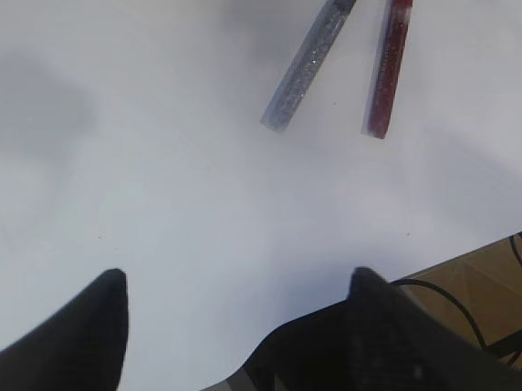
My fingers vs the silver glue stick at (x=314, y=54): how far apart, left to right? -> 56 mm right
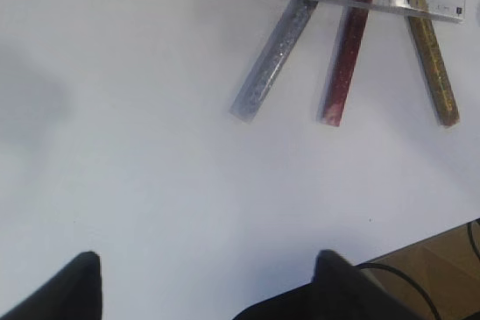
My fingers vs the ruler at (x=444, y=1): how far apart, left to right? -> 192 mm right
